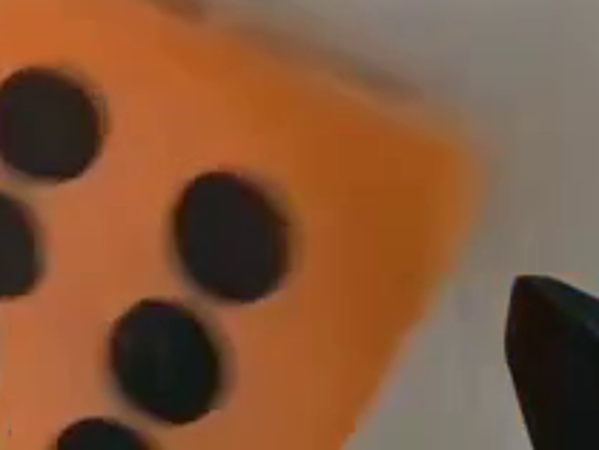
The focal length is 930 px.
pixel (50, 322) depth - 5.4 inches
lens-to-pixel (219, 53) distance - 5.2 inches
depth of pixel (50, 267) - 5.4 inches
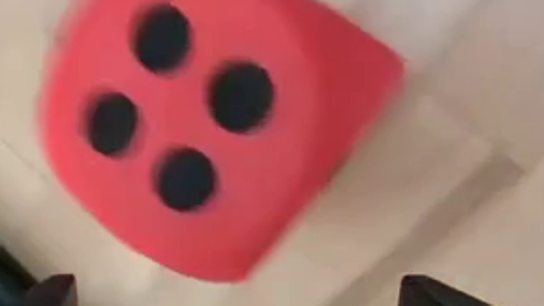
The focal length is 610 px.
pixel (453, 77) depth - 8.3 inches
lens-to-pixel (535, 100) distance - 8.2 inches
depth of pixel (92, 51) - 6.0 inches
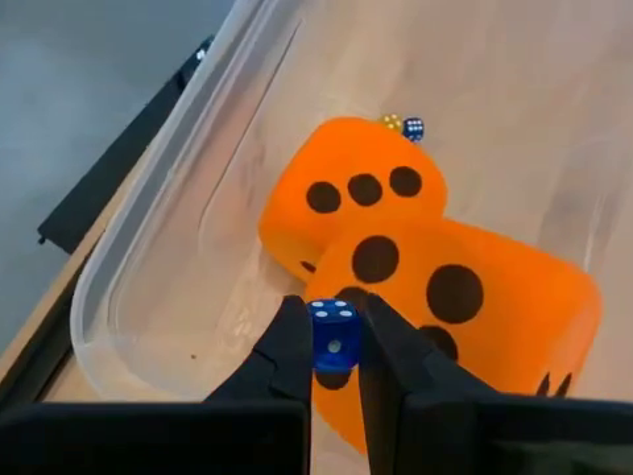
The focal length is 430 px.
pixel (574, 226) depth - 13.3 inches
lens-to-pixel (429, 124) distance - 13.8 inches
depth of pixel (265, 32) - 14.1 inches
